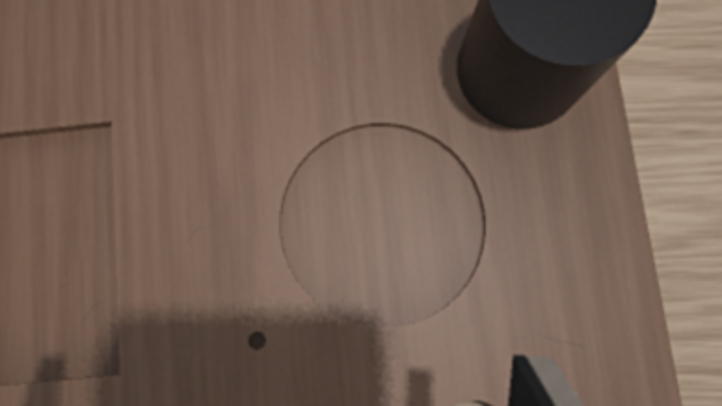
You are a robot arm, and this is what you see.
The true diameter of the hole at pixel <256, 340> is 0.4 cm.
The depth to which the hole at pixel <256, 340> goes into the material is 0.3 cm.
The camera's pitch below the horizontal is 81°.
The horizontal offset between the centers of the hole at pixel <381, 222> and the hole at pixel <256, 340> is 4.1 cm.
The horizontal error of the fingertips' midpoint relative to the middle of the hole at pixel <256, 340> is 1.0 cm.
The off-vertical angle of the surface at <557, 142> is 90°.
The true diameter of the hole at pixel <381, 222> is 4.9 cm.
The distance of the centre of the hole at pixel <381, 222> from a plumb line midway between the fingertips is 4.4 cm.
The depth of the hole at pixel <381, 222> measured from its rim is 0.3 cm.
